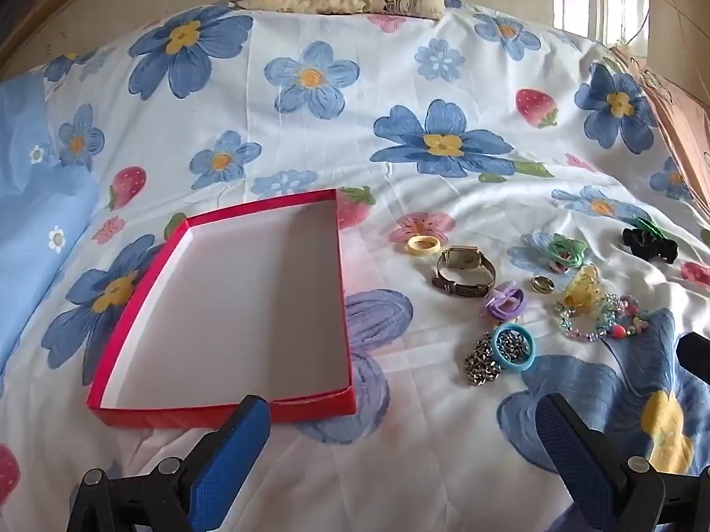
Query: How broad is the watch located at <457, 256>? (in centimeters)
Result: 6.0 cm
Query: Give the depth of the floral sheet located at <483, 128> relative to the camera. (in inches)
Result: 24.4 in
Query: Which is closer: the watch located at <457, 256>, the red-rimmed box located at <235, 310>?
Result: the red-rimmed box
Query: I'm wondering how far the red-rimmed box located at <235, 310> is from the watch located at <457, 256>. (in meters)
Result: 0.219 m
